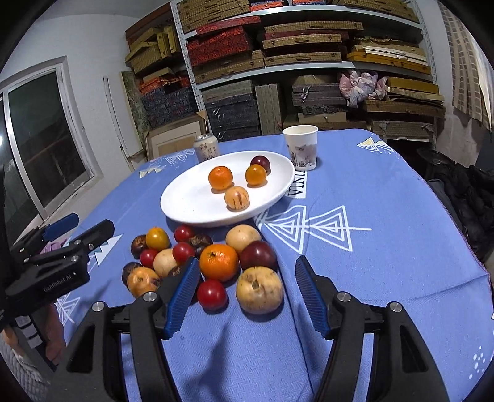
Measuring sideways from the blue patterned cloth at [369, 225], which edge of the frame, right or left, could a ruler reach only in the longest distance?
left
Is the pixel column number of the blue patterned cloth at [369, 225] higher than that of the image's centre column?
yes
